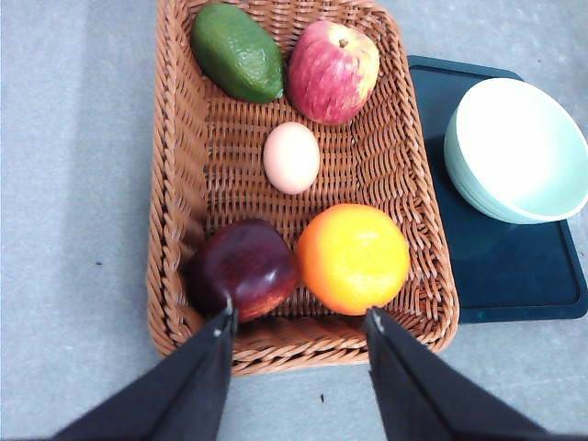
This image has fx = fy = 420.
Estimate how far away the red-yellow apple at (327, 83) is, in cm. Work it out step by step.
Actual span ≈ 7.5 cm
Opposite edges: (314, 120), (349, 27)
Apparent span = √((349 − 314)² + (120 − 27)²) = 99 px
Distance from the camera = focal length × actual span / apparent span = 420 × 7.5 / 99 = 31.8 cm
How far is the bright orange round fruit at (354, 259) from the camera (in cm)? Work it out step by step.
Actual span ≈ 7.3 cm
Opposite edges: (318, 214), (388, 301)
Apparent span = √((388 − 318)² + (301 − 214)²) = 112 px
Distance from the camera = focal length × actual span / apparent span = 420 × 7.3 / 112 = 27.4 cm
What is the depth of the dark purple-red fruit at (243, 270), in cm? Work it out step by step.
Actual span ≈ 6.7 cm
Opposite edges: (193, 305), (284, 242)
Apparent span = √((284 − 193)² + (305 − 242)²) = 111 px
Distance from the camera = focal length × actual span / apparent span = 420 × 6.7 / 111 = 25.4 cm
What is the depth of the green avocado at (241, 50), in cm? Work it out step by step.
Actual span ≈ 5.4 cm
Opposite edges: (215, 81), (262, 28)
Apparent span = √((262 − 215)² + (81 − 28)²) = 71 px
Distance from the camera = focal length × actual span / apparent span = 420 × 5.4 / 71 = 31.9 cm
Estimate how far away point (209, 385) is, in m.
0.096
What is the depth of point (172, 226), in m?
0.245
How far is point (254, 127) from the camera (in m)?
0.348
